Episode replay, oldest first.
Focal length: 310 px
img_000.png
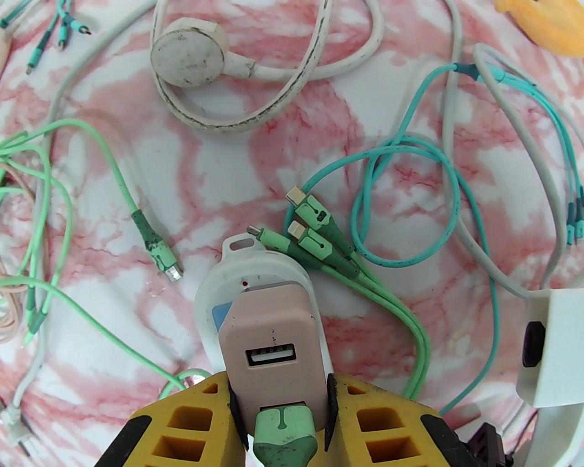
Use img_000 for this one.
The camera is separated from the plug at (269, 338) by 2.9 inches.
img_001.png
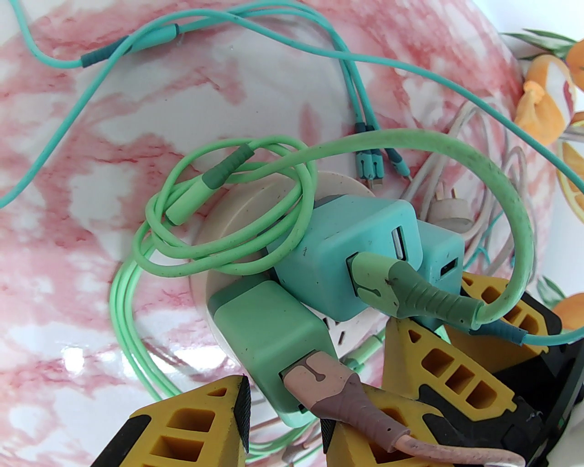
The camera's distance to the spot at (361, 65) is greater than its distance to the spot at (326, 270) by 2.9 inches.
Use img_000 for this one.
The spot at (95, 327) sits 5.7 inches from the camera.
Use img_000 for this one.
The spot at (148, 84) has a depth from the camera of 5.5 inches.
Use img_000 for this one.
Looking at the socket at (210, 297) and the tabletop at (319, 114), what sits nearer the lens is the socket.
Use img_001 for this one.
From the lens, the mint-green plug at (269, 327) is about 3.3 inches away.
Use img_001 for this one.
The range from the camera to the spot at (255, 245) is 3.6 inches.
